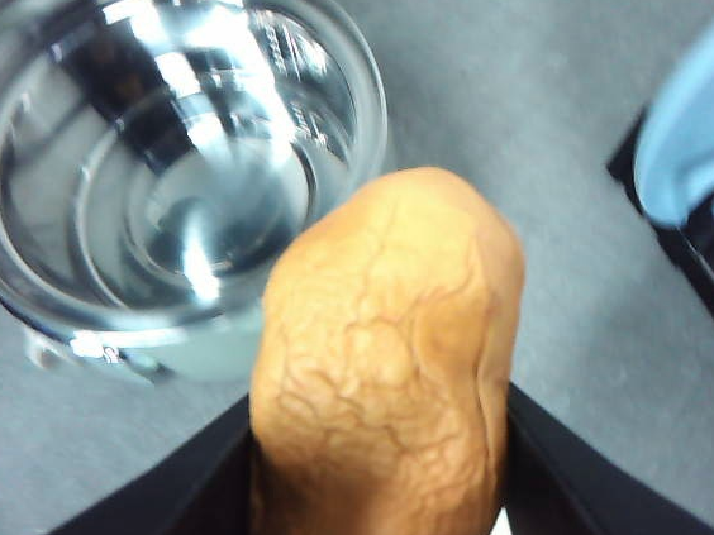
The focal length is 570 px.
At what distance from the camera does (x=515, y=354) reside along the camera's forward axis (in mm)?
392

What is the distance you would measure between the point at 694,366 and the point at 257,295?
29.7 cm

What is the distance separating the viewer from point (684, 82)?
11.13 inches

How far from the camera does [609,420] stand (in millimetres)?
372

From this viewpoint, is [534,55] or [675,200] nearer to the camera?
[675,200]

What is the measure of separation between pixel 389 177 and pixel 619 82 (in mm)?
423

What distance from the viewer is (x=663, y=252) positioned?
40.6 cm

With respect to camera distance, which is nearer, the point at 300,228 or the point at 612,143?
the point at 300,228

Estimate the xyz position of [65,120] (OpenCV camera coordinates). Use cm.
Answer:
(-18.8, -9.5, 37.7)

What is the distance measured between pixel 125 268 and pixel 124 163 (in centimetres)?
7.8

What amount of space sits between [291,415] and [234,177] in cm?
35.1

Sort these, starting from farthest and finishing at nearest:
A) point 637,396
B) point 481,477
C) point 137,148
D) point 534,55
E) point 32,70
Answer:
point 534,55, point 137,148, point 637,396, point 32,70, point 481,477

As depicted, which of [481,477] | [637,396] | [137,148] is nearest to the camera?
[481,477]

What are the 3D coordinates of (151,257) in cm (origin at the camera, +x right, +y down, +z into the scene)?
(-14.2, -0.7, 40.2)

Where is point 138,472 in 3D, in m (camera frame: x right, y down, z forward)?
(-0.145, 0.137, 0.390)

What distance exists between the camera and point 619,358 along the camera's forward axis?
385mm

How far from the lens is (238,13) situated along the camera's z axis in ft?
1.135

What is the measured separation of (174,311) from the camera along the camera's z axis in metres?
0.283

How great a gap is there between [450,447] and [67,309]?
25.9cm

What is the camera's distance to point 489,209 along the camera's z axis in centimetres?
10.6

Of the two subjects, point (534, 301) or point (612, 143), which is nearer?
point (534, 301)

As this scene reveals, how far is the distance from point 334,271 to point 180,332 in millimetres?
201

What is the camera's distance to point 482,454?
0.092 m
